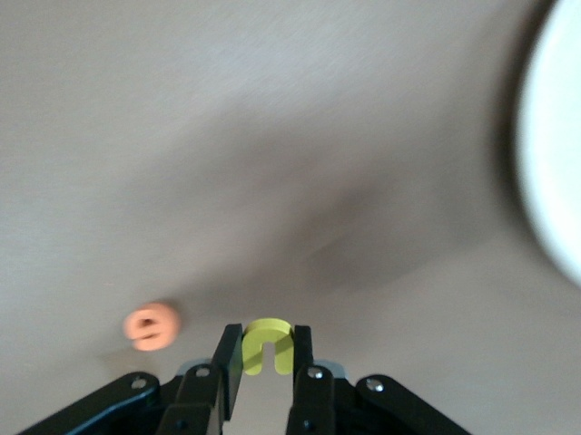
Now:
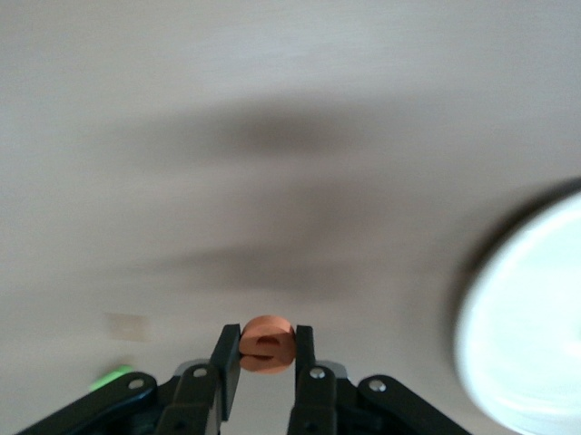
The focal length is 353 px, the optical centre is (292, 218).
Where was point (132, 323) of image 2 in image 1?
[135, 357]
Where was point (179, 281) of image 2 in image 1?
[164, 283]
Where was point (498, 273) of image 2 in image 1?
[548, 101]
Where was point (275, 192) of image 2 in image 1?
[223, 123]
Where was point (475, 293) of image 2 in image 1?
[528, 136]
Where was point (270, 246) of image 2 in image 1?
[247, 194]
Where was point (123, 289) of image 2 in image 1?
[107, 318]
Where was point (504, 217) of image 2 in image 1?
[522, 28]
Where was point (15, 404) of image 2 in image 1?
out of view
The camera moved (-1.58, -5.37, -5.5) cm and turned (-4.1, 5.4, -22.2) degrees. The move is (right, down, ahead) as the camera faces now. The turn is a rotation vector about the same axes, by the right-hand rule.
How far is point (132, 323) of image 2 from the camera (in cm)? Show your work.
Match in image 1: (135, 357)
Lens distortion: small
Corrected for the turn = (135, 357) rotated by (4.1, -5.4, 22.2) degrees = (59, 258)
Disparity in x = 59 - 132 = -73 px
Pixels from centre = 59 - 292 = -233 px
Depth = (focal length * move right - pixels from centre * move ahead) / disparity = (353 * (-1.58) - (-233) * (-5.5)) / (-73) = (-557.74 - 1281.5) / (-73) = -1839.24 / (-73) = 25.2 cm
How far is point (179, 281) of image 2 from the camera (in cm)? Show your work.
Match in image 1: (164, 283)
Lens distortion: small
Corrected for the turn = (164, 283) rotated by (4.1, -5.4, 22.2) degrees = (115, 199)
Disparity in y = 199 - 281 = -82 px
Pixels from centre = 199 - 218 = -19 px
Depth = (focal length * move down - pixels from centre * move ahead) / disparity = (353 * (-5.37) - (-19) * (-5.5)) / (-82) = (-1895.61 - 104.5) / (-82) = -2000.11 / (-82) = 24.4 cm
